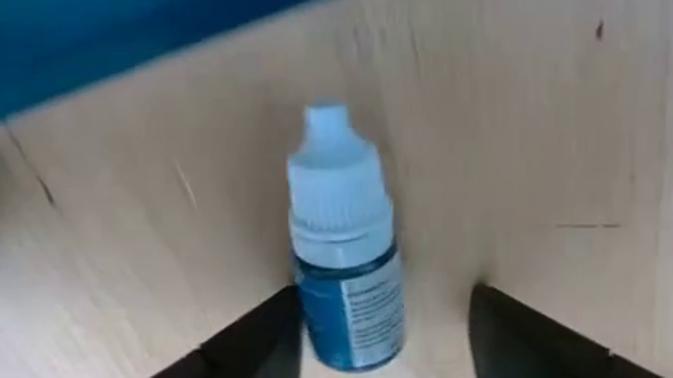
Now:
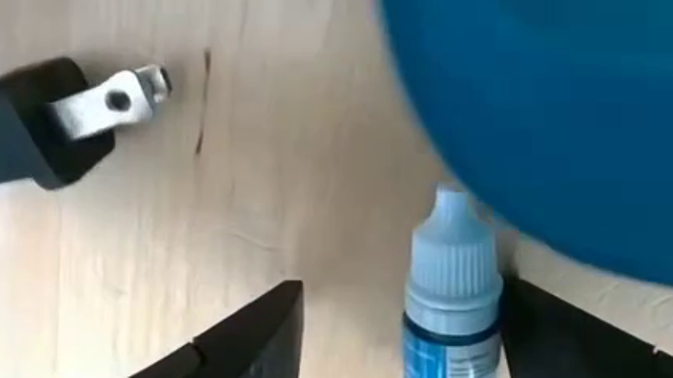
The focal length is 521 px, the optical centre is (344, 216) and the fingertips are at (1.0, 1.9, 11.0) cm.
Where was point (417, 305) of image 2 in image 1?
[306, 241]
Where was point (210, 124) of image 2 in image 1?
[45, 172]
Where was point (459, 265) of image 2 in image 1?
[346, 191]
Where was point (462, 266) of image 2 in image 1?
[349, 192]
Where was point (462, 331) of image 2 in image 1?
[357, 260]
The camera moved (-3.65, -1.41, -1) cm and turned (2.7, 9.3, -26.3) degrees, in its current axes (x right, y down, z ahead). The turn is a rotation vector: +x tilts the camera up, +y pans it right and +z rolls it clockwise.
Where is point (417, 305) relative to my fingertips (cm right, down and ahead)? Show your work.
In image 1: (306, 241)
Lens distortion: small
Corrected for the turn = (306, 241) rotated by (-2.7, -9.3, 26.3) degrees = (209, 226)
Shift in x = 209 - 417 = -208 px
Pixels from centre = 209 - 344 = -135 px
Depth = (focal length × move right - pixels from centre × move ahead) / shift = (521 × (-3.65) - (-135) × (-1)) / (-208) = (-1901.65 - 135) / (-208) = -2036.65 / (-208) = 9.8 cm
Right of the camera = (x - centre x) × depth / focal length = (417 - 344) × 9.8 / 521 = 1.4 cm
Down from the camera = (y - centre y) × depth / focal length = (305 - 216) × 9.8 / 521 = 1.7 cm
Offset = (right, down, depth) - fingertips = (1.4, 1.7, 9.8) - (1.0, 1.9, 11.0) = (0.4, -0.2, -1.2) cm
Between the fingers? yes
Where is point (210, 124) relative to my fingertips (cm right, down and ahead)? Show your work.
In image 1: (45, 172)
Lens distortion: small
Corrected for the turn = (45, 172) rotated by (-2.7, -9.3, 26.3) degrees = (-21, 31)
Shift in x = -21 - 210 = -231 px
Pixels from centre = -21 - 344 = -365 px
Depth = (focal length × move right - pixels from centre × move ahead) / shift = (521 × (-3.65) - (-365) × (-1)) / (-231) = (-1901.65 - 365) / (-231) = -2266.65 / (-231) = 9.8 cm
Right of the camera = (x - centre x) × depth / focal length = (210 - 344) × 9.8 / 521 = -2.5 cm
Down from the camera = (y - centre y) × depth / focal length = (124 - 216) × 9.8 / 521 = -1.7 cm
Offset = (right, down, depth) - fingertips = (-2.5, -1.7, 9.8) - (1.0, 1.9, 11.0) = (-3.5, -3.6, -1.2) cm
Between the fingers? no
